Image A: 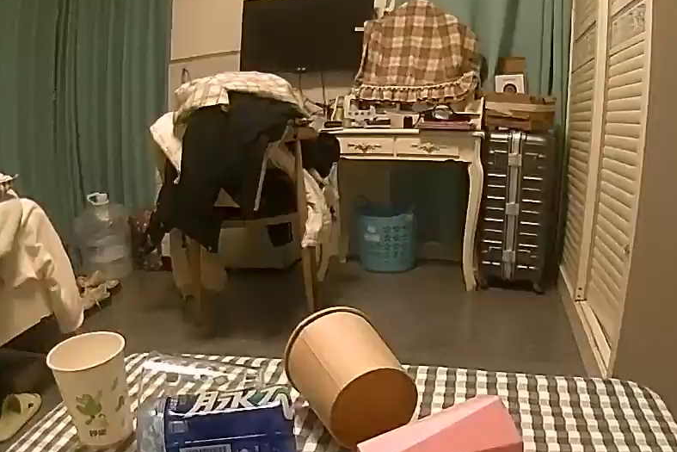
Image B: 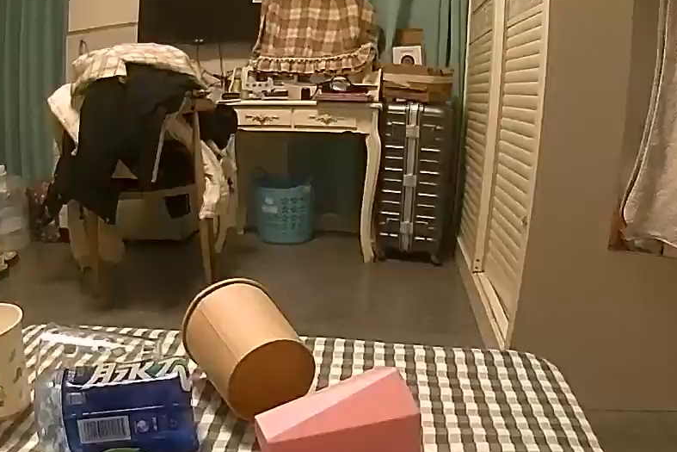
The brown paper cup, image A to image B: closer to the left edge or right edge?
Left edge.

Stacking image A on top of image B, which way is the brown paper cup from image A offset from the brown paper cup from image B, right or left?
Right.

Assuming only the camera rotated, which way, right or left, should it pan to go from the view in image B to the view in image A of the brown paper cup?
Left.

